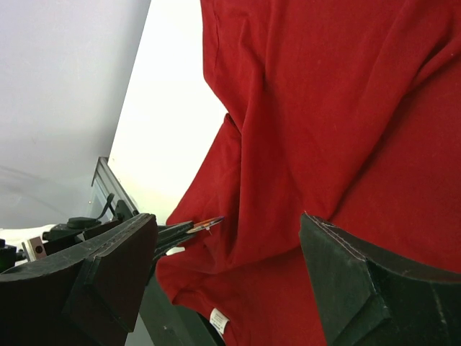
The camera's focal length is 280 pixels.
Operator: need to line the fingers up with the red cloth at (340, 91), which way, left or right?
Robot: Right
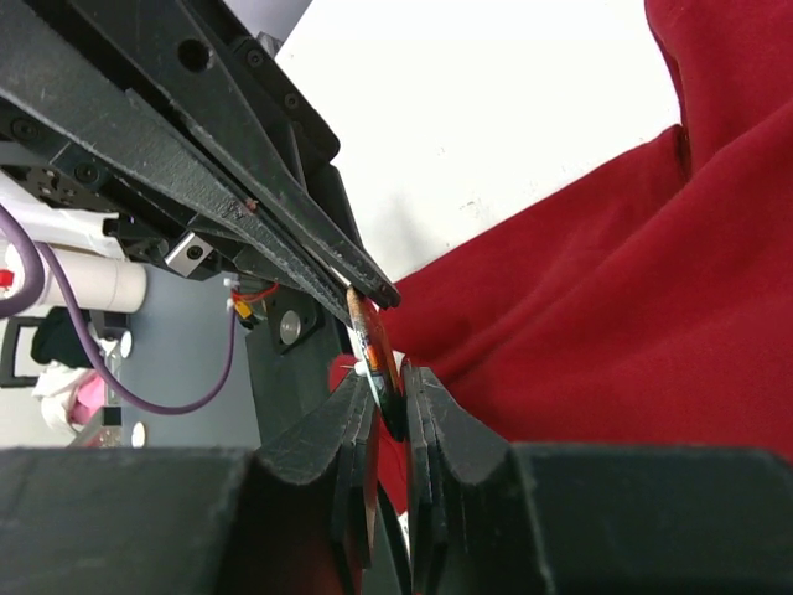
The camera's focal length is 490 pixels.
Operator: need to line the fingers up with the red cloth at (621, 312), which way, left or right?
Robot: Right
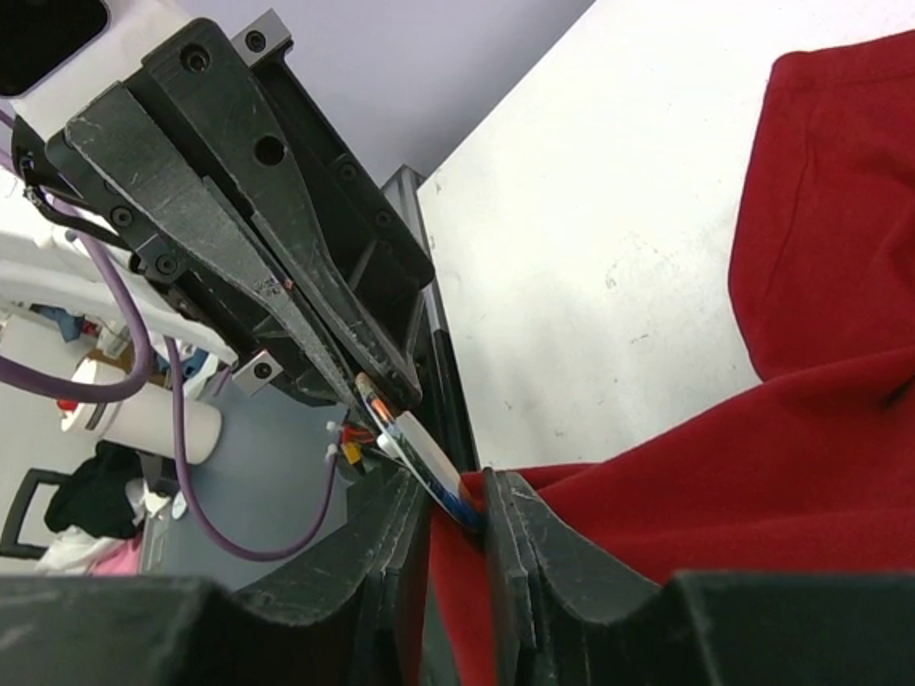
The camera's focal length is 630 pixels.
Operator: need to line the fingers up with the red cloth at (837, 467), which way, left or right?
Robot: Right
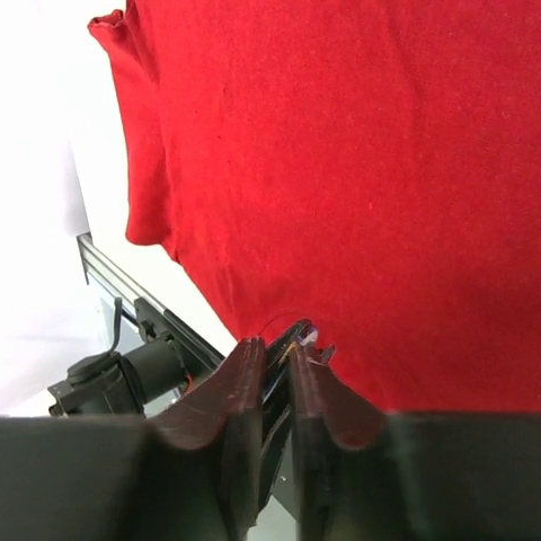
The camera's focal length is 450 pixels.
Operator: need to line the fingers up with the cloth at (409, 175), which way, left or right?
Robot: Right
